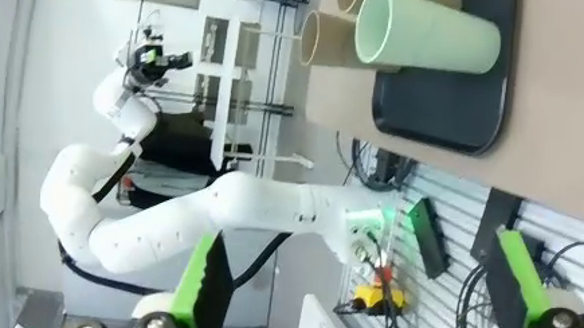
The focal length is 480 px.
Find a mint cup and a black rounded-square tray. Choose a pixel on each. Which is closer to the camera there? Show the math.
Mint cup: pixel (403, 31), depth ≈ 49.3 cm
Black rounded-square tray: pixel (442, 109), depth ≈ 65.7 cm
Comparison: 49.3 < 65.7
Closer to the camera: mint cup
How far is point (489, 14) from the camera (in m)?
0.58
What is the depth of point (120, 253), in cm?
95.4
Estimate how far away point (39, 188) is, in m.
3.93
